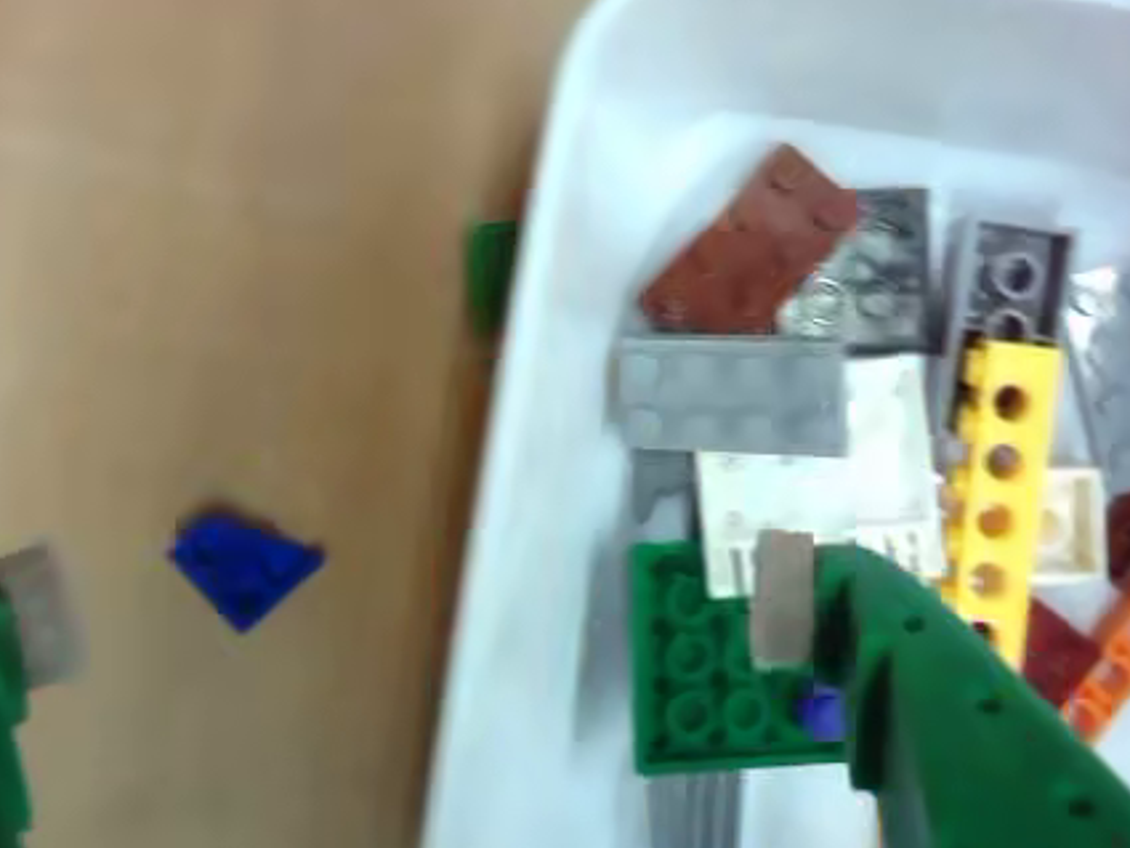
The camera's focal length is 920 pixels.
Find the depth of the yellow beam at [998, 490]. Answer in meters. 0.17 m
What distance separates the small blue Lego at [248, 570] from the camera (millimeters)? 185 mm
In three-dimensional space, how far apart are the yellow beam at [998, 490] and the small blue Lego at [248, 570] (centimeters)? 15 cm
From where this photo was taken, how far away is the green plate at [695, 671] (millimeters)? 169 mm
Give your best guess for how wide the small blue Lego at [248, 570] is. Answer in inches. 1 in
